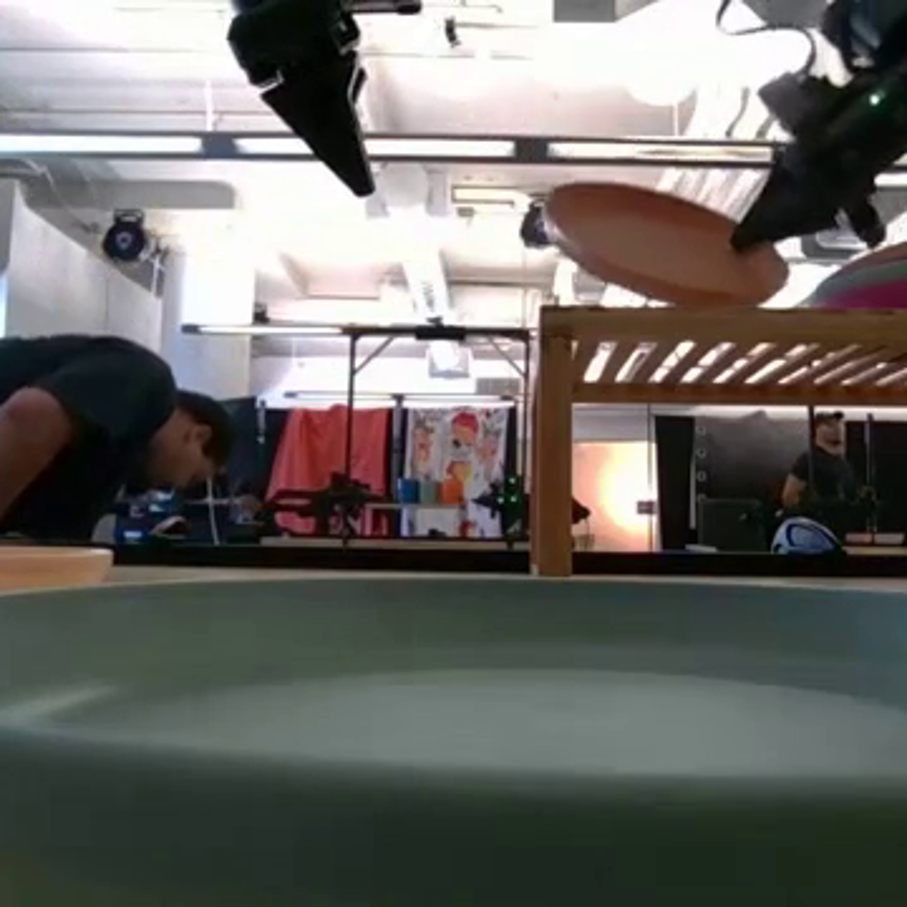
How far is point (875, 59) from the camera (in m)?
0.616
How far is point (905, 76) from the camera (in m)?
0.572
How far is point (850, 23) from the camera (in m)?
0.619
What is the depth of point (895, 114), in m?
0.573
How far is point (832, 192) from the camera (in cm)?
63.1
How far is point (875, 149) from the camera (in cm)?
58.7
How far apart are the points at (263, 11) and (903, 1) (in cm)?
46.0
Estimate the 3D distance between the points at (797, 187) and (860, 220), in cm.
9.5
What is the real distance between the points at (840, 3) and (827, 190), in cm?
14.0
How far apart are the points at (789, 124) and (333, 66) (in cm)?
29.9
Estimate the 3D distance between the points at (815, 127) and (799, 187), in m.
0.077
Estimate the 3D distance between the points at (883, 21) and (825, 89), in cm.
5.6
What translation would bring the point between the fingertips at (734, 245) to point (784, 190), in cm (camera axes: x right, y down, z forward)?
2.9, -3.4, -3.1
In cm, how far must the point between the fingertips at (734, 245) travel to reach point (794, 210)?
5.6
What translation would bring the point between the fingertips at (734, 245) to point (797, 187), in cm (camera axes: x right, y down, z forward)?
3.6, -3.4, -3.8
